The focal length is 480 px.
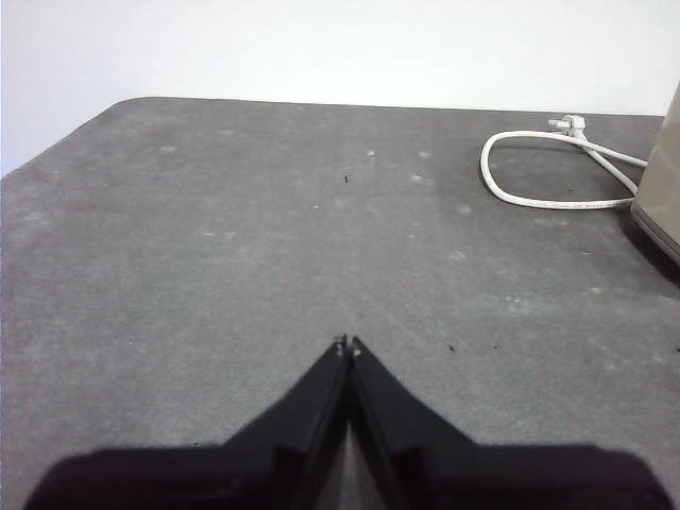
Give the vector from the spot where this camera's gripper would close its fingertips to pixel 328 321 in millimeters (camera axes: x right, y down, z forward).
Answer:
(-13, 18, 190)

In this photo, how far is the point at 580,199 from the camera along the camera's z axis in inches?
19.44

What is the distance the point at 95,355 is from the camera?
0.952 ft

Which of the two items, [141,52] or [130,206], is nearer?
[130,206]

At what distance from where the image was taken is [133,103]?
716mm

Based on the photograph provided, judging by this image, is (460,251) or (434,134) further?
(434,134)

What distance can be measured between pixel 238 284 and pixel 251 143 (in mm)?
290

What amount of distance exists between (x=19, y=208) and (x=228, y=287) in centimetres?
23.5

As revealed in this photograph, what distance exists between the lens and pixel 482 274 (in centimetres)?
37.3

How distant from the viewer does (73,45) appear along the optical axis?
69.4 cm

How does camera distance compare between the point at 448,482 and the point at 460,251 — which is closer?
the point at 448,482

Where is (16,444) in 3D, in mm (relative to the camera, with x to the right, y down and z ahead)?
(-164, 94, 238)

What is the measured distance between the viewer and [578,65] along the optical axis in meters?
0.72

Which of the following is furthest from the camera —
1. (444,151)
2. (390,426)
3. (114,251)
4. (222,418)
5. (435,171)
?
(444,151)

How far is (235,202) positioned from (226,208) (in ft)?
0.05

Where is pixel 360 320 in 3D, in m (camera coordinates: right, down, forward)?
(0.009, 0.044, 0.324)

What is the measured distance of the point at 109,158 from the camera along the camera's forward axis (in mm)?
537

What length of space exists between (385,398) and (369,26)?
69.6cm

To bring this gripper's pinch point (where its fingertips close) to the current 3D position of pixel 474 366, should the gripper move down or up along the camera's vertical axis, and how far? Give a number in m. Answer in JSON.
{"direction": "down", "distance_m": 0.040}

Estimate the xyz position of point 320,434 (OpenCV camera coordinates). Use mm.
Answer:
(-5, 31, 85)

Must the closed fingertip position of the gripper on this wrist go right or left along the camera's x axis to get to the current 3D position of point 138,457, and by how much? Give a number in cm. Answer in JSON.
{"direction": "left", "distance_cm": 2.4}

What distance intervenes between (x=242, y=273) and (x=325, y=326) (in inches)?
3.41

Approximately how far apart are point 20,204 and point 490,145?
19.38 inches

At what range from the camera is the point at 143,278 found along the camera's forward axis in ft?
1.16

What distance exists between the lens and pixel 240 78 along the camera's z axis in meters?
0.73

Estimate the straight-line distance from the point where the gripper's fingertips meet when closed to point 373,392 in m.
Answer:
0.04

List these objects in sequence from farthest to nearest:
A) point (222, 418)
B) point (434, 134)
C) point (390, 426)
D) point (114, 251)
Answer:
1. point (434, 134)
2. point (114, 251)
3. point (222, 418)
4. point (390, 426)
